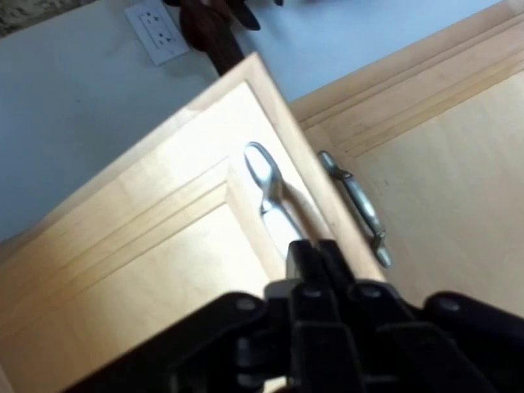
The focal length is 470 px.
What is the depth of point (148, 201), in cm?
27.1
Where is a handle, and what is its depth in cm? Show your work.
Location: (342, 175)
Edge pixels: (330, 153), (392, 264)
Span in the image = √((392 - 330)² + (264 - 153)²) = 127 px
True span ≈ 12.7 cm
Distance from the camera = focal length · true span / span in the image = 470 · 12.7 / 127 = 47.0 cm
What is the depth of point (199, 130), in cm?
24.5
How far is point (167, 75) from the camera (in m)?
0.82
